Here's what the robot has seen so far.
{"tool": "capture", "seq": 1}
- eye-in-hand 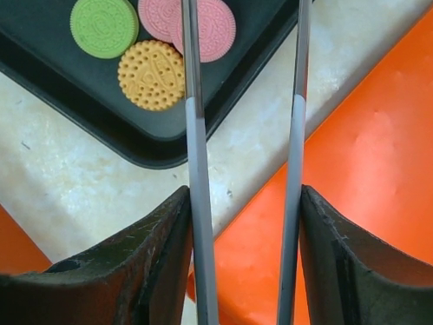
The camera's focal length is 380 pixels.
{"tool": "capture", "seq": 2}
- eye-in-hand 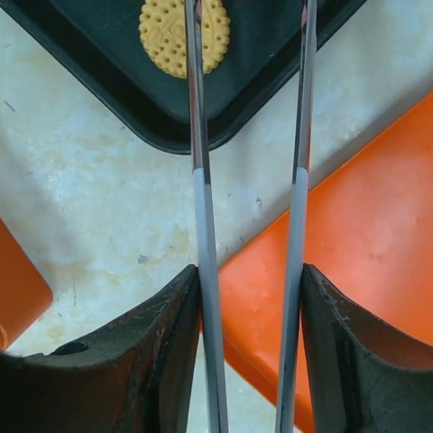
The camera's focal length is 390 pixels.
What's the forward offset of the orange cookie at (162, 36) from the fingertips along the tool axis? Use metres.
Estimated 0.13 m.
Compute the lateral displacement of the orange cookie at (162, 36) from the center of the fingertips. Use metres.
Roughly 0.05 m left for the orange cookie at (162, 36).
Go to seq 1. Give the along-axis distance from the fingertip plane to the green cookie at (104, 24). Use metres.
Something like 0.15 m.
